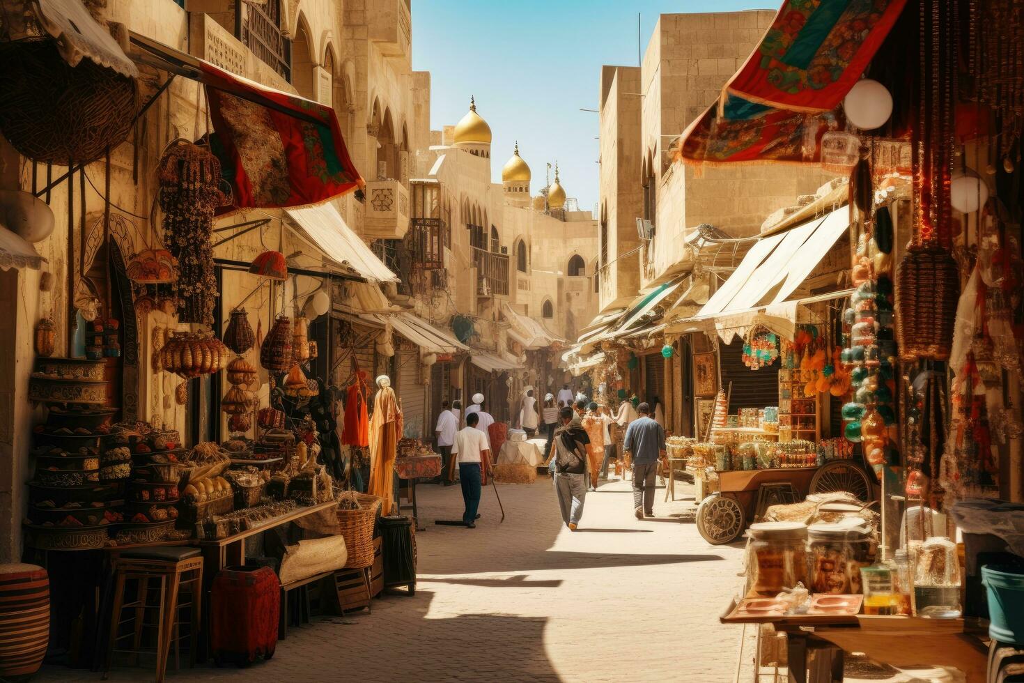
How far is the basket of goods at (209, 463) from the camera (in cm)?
772.7
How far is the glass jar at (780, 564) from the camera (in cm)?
476.2
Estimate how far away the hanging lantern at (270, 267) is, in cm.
961.7
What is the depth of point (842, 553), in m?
4.69
